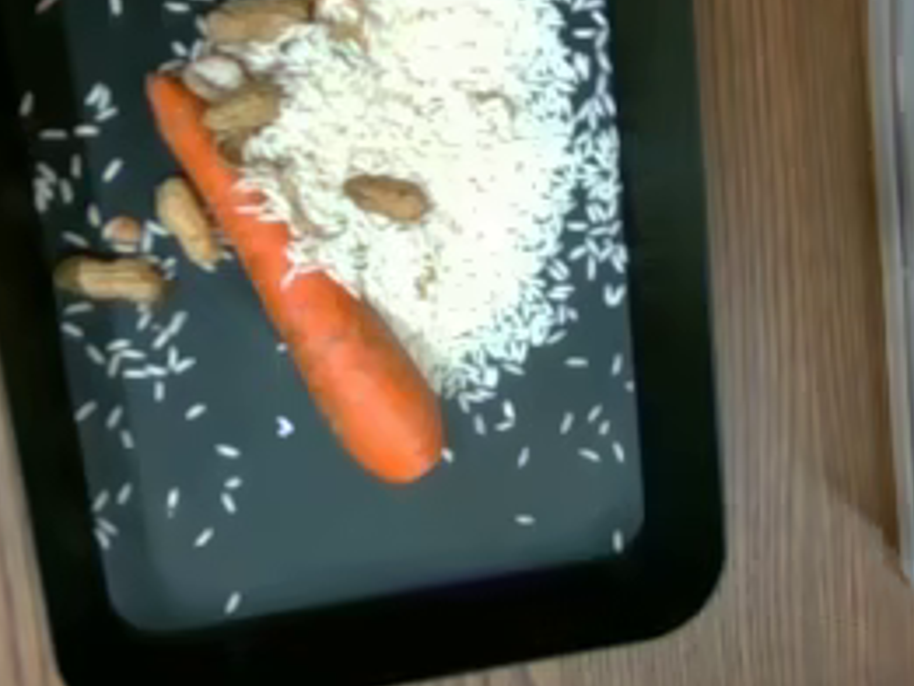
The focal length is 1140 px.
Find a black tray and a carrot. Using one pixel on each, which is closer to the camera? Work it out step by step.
Black tray: at (495, 565), depth: about 35.1 cm
Carrot: at (369, 390), depth: about 31.1 cm
Depths: 31.1 < 35.1
Answer: carrot
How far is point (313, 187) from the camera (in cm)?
30.0
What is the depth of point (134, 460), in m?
0.326
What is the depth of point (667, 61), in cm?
33.0
